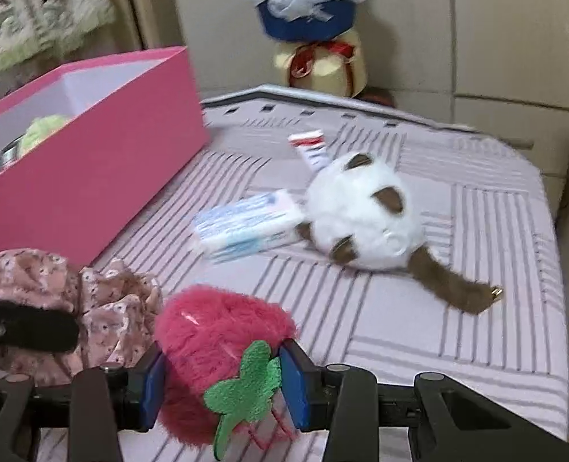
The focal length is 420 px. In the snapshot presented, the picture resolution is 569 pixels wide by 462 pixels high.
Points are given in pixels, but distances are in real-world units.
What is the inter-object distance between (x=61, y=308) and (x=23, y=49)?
1.078 metres

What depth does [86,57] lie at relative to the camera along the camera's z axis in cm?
118.6

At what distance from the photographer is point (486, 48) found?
2.845 feet

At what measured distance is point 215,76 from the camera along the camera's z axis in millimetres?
1116

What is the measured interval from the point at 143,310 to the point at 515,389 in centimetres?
20.8

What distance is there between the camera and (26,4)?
2.911 ft

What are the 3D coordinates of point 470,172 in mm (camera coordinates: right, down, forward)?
(182, -57, 385)

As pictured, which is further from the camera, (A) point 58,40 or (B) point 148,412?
(A) point 58,40

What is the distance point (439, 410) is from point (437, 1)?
1.005 meters

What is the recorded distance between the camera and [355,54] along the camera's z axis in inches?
31.92

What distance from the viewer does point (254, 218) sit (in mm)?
314

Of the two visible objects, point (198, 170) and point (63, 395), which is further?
point (198, 170)

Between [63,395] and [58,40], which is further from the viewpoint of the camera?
[58,40]

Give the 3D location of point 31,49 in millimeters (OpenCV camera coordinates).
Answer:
(-653, -502, 921)

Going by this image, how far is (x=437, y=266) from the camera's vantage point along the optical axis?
0.265 m

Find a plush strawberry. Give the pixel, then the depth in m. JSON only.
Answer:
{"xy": [222, 333], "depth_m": 0.131}

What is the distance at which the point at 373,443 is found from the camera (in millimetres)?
64
